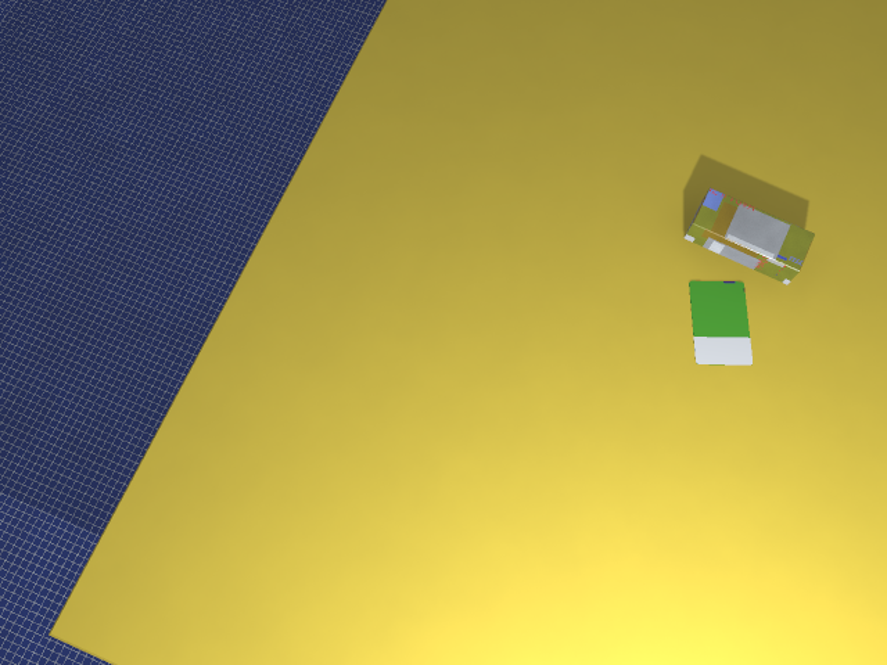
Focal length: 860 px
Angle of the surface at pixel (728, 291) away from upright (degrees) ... 90
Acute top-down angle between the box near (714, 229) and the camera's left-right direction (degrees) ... 28
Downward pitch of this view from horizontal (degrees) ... 70
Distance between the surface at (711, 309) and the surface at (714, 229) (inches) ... 3
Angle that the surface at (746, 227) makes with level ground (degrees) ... 0
